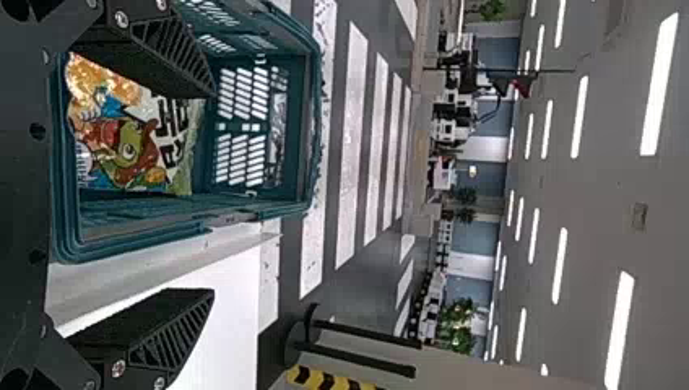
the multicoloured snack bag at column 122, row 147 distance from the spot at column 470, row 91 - 10.2 meters
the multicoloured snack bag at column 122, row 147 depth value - 0.3 meters
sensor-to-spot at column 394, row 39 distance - 4.7 meters
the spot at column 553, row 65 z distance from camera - 7.5 meters
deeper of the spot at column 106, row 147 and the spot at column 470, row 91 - the spot at column 470, row 91
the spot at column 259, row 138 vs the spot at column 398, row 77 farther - the spot at column 398, row 77
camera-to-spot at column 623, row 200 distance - 3.7 meters
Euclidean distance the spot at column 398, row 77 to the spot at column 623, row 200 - 3.1 meters
